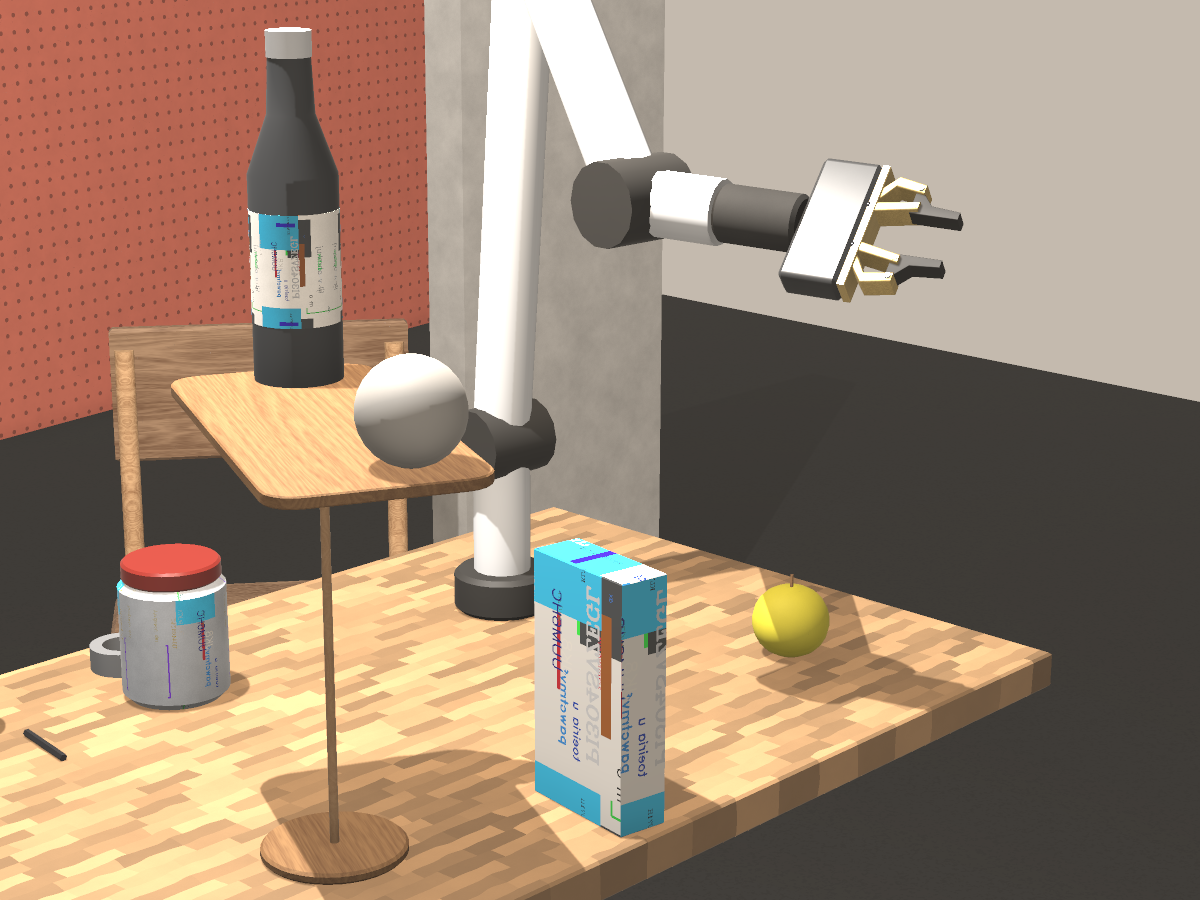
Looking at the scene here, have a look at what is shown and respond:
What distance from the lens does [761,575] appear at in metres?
2.075

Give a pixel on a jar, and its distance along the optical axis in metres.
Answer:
(173, 626), 1.744 metres

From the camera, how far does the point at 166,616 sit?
174.2 centimetres

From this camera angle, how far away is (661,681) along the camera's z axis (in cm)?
154.8

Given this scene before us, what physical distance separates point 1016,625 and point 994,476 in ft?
3.392

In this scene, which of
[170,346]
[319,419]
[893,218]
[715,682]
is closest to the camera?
[319,419]

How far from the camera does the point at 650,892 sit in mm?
3473

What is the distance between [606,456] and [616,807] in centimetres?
242.3

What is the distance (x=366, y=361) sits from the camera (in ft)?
10.950

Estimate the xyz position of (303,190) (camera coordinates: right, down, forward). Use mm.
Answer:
(-191, -167, 1503)

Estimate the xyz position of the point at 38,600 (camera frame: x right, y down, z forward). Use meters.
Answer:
(-1.134, 0.304, 4.701)

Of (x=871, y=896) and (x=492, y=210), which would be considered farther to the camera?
(x=871, y=896)

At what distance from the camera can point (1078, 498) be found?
5.400 metres

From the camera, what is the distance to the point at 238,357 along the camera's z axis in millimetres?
3308

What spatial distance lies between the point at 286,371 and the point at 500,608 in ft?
1.553

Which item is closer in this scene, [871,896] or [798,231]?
[798,231]

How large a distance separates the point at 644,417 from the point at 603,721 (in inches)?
97.72

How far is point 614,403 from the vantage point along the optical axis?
155.71 inches
